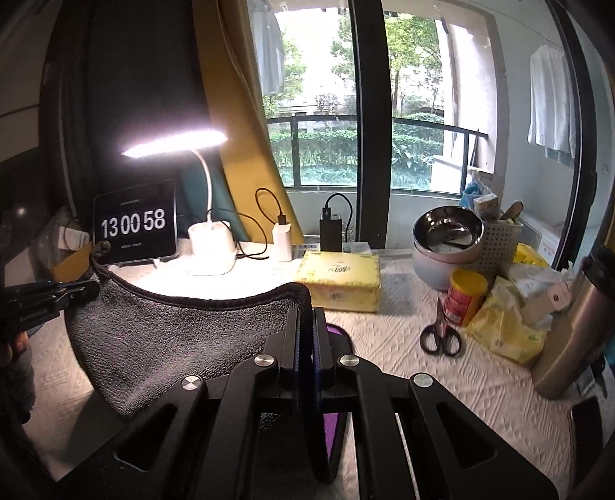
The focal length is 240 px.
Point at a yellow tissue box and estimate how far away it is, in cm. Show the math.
Pixel: (344, 282)
Edges: (295, 278), (380, 284)
Size in pixels = √((380 − 295)² + (284 − 278)²) = 85 px
Physical size ≈ 11.5 cm
Depth = focal length × physical size / size in pixels = 240 × 11.5 / 85 = 32.5 cm
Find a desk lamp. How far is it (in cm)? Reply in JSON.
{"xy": [214, 250], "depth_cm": 44.9}
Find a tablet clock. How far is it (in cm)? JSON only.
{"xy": [137, 219], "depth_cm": 44.9}
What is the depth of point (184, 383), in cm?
6.2
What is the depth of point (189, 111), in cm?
36.2
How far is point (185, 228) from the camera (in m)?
0.506
